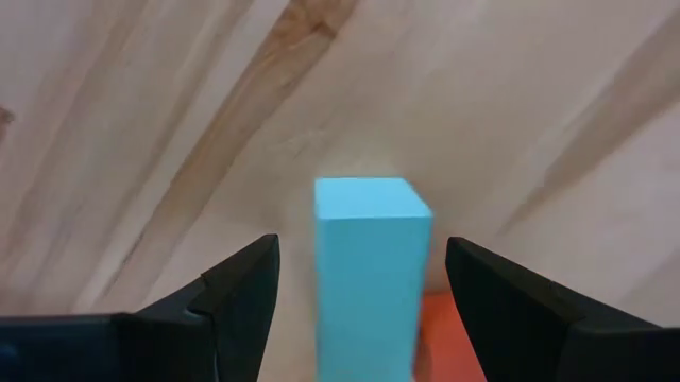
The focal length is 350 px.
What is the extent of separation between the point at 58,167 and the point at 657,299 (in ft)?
0.745

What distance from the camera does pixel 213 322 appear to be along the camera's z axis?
6.1 centimetres

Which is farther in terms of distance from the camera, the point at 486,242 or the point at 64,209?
the point at 486,242

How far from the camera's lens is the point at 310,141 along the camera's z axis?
0.103 meters

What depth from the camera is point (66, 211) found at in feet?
0.329

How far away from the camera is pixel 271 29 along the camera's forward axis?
0.090 metres

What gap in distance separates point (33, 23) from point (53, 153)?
0.032 meters

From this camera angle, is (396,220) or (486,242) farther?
(486,242)

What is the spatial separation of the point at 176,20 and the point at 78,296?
9.2cm

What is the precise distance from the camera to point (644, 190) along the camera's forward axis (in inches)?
4.91

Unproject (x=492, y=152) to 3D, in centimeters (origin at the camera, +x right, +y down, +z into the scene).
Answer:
(4.9, -1.4, 11.2)

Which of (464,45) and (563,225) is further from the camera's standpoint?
(563,225)

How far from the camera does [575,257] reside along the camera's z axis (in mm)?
132

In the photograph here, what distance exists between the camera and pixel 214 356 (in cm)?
6.3

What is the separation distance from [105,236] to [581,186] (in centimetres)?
15.9

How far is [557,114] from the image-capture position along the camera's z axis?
0.360 ft

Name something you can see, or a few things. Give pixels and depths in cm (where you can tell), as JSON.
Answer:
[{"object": "red-orange block", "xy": [452, 339]}, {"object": "upright light blue block", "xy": [371, 270], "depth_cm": 8.8}]

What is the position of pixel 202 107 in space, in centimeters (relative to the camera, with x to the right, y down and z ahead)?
(-3.9, -2.4, 9.5)
